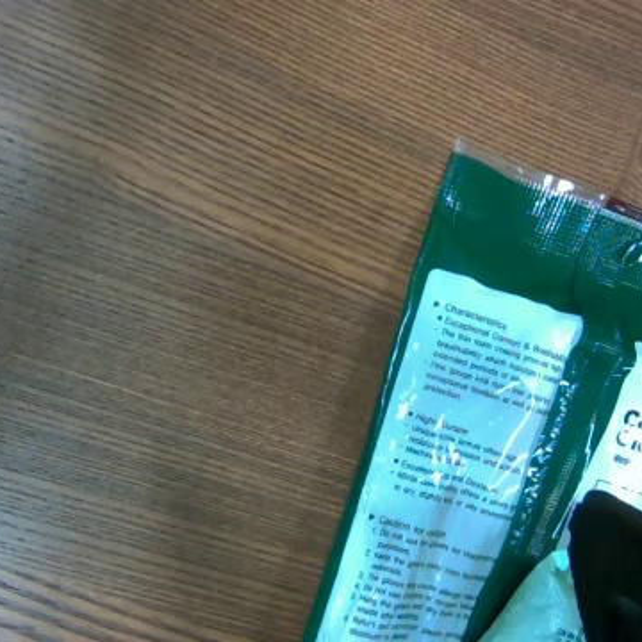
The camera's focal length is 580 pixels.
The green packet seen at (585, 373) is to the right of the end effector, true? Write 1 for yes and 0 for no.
1
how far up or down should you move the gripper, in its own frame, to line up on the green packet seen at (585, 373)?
Move 2.3 cm down.
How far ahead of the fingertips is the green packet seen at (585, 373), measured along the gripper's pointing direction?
8.7 cm in the pointing direction.
